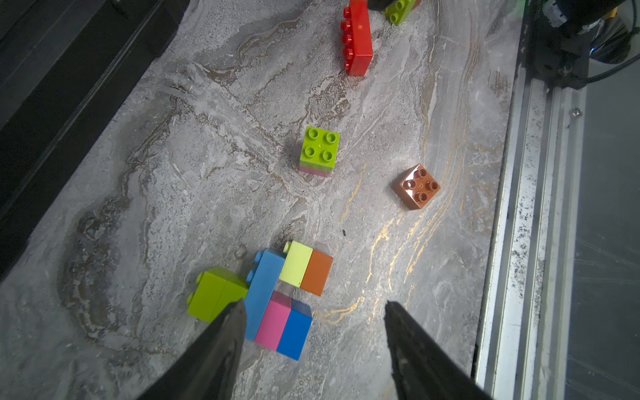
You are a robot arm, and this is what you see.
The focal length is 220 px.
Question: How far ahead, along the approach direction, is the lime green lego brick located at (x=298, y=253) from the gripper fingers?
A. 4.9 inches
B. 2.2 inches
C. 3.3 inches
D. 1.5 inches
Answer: C

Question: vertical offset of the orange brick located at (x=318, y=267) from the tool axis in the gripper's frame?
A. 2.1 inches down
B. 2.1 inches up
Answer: A

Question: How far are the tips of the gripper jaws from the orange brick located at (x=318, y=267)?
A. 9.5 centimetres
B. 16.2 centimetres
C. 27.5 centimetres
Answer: A

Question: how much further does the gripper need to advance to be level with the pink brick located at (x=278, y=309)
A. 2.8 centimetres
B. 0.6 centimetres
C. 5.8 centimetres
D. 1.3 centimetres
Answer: C

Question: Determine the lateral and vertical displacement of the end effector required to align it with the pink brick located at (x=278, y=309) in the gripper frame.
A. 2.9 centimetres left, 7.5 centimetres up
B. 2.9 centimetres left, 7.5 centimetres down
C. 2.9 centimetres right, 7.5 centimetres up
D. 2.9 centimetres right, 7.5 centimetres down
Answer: B

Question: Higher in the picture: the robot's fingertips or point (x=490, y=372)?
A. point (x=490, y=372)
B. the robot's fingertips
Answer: B

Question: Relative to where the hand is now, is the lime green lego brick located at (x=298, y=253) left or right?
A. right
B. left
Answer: B

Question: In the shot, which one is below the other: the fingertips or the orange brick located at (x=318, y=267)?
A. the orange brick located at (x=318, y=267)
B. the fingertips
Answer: B

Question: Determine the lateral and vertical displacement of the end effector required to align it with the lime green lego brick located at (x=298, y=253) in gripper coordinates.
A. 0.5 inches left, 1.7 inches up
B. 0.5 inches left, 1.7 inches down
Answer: B

